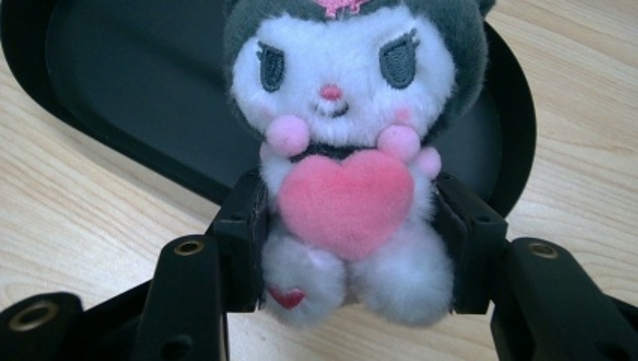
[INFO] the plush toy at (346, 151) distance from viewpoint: 3.0in
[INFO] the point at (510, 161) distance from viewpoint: 7.0in
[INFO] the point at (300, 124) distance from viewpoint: 2.9in
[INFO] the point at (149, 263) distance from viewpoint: 7.1in
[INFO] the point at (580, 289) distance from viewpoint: 2.2in
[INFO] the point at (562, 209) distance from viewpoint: 7.3in
